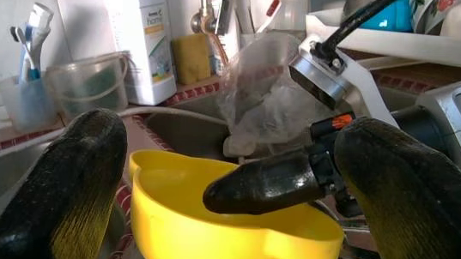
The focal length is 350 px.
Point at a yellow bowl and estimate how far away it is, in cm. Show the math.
Position in the image: (211, 252)
Edges: (131, 212), (339, 249)
Span in the image = sqrt((339 - 131)^2 + (249 - 212)^2) = 211 px
Physical span: about 11.2 cm
Distance = focal length * physical span / span in the image = 350 * 11.2 / 211 = 18.6 cm
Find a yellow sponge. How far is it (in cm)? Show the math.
Position in the image: (191, 49)
Edges: (188, 35), (196, 80)
Span in the image = sqrt((196 - 188)^2 + (80 - 35)^2) = 46 px
Physical span: about 8.8 cm
Distance = focal length * physical span / span in the image = 350 * 8.8 / 46 = 67.0 cm
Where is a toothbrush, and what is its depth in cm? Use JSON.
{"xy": [272, 10], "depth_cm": 70.3}
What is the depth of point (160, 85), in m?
0.575
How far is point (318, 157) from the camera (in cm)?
19.1
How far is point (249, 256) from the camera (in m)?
0.171
